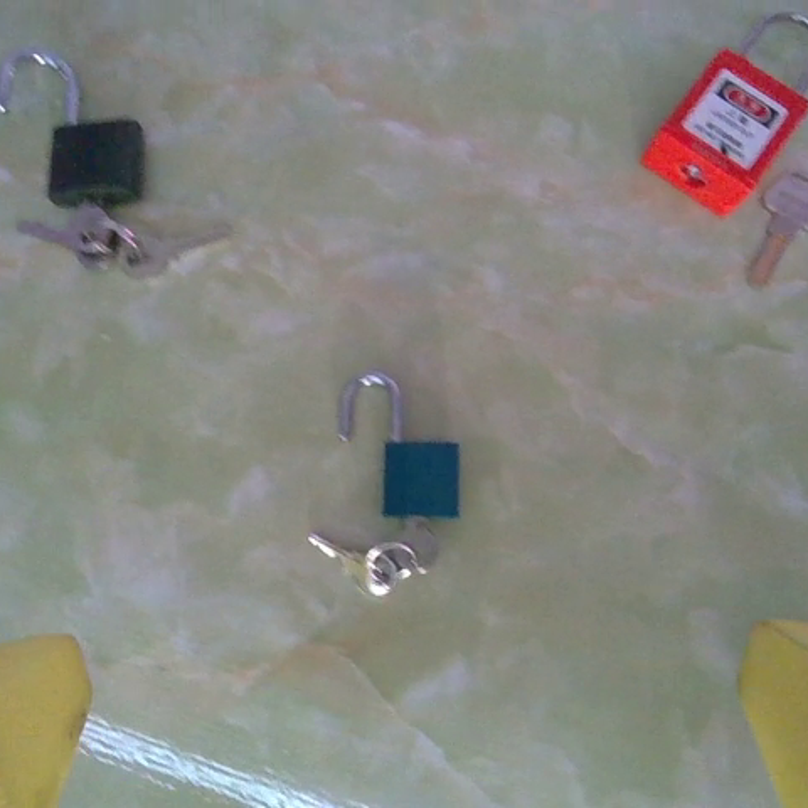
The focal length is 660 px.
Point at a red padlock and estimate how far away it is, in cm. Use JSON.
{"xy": [724, 122], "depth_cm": 22.9}
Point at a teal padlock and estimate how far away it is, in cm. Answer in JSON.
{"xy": [419, 480], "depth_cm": 20.9}
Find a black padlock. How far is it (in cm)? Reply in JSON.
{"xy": [93, 160], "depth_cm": 22.8}
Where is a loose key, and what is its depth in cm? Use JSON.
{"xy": [783, 228], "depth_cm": 24.3}
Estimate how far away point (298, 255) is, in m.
0.236
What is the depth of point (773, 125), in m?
0.229
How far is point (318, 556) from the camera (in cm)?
21.4
